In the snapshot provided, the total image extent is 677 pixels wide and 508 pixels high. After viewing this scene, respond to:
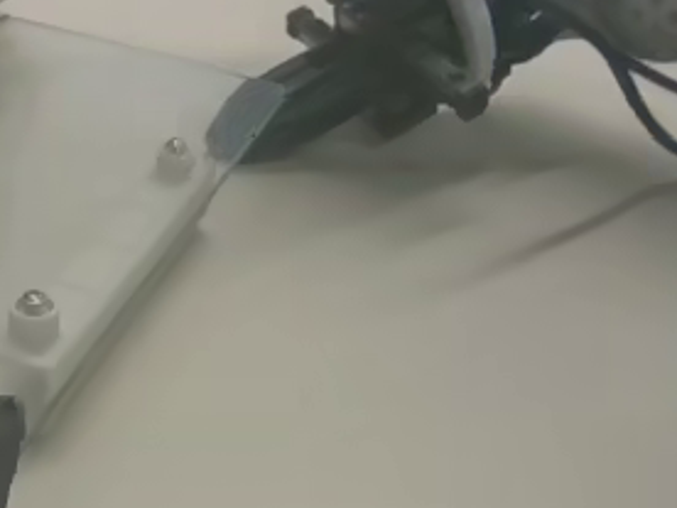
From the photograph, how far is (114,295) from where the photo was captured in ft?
0.893

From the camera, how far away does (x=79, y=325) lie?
0.831ft

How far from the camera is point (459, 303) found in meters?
0.326

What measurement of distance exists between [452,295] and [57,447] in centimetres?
14.7

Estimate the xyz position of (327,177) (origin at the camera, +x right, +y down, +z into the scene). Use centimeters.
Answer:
(-0.5, -2.8, 38.0)

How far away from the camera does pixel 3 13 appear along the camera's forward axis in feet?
1.519

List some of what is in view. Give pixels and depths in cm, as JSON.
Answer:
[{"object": "white handle", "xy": [114, 263], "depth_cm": 29.0}]

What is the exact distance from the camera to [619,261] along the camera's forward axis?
0.365 m

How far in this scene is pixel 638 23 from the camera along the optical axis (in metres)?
0.389

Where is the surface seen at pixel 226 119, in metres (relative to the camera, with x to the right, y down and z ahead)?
(-0.043, -0.051, 0.382)

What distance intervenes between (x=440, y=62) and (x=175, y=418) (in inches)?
7.77

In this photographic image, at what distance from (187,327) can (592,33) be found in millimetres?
207

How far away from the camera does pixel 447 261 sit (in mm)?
346

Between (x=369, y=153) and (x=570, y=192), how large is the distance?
8.3 centimetres

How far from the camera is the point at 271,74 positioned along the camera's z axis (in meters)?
0.399
